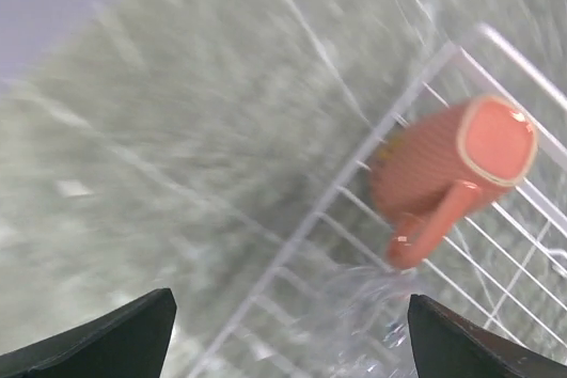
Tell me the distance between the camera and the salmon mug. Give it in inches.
9.1 inches

